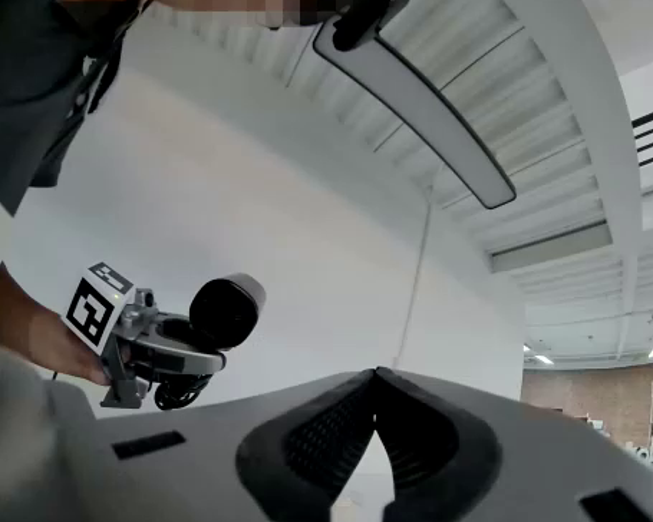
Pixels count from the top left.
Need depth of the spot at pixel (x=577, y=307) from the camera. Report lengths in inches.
Its depth is about 58 inches.
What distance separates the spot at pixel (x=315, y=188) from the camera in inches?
It's 38 inches away.
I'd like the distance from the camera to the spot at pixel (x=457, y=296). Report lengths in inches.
Depth: 48 inches.
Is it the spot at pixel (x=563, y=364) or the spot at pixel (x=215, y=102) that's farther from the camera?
The spot at pixel (x=563, y=364) is farther.
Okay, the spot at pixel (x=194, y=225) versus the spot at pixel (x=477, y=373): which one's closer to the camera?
Looks like the spot at pixel (x=194, y=225).
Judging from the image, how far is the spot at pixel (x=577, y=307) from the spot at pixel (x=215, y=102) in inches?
I get 147 inches.
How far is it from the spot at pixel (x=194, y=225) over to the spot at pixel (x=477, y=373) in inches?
I get 72 inches.
